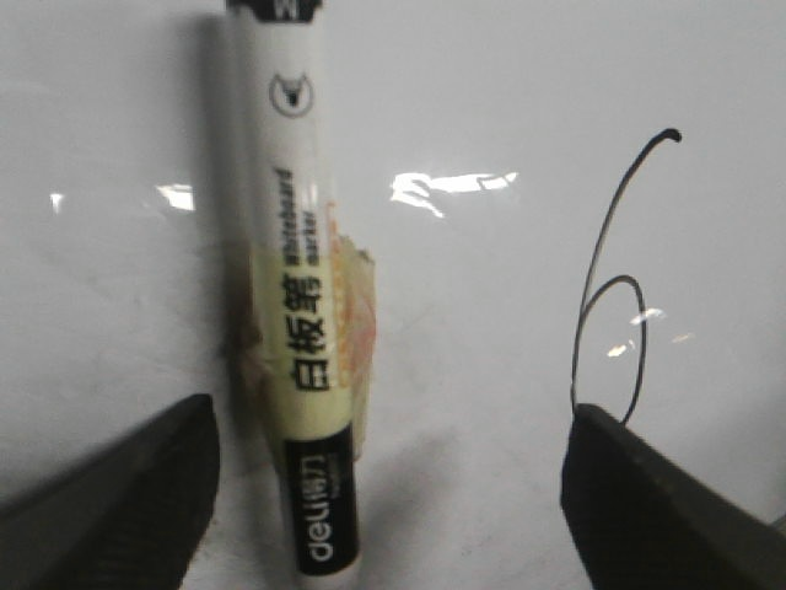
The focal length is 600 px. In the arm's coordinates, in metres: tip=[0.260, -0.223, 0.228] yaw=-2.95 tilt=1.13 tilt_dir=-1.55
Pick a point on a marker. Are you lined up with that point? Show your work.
Marker: pixel (299, 288)
Where the gripper would land, going straight down: (348, 491)
Error right in the image ≈ -0.027 m
Error up in the image ≈ 0.010 m
Image right, in the arm's axes = (cos(yaw), sin(yaw)) = (cos(-2.95), sin(-2.95)) = (-0.982, -0.190)
Image up, in the arm's axes = (-sin(yaw), cos(yaw)) = (0.190, -0.982)
Move = error right × image right + error up × image up = -0.027 × (-0.982, -0.190) + 0.010 × (0.190, -0.982) = (0.028, -0.005) m
Target = tip + move = (0.260, -0.223) + (0.028, -0.005) = (0.288, -0.228) m
Length of the move = √(0.028² + (-0.005)²) = 0.028 m
Lined up (within 0.02 m)? 0.028 ≥ 0.02, so no
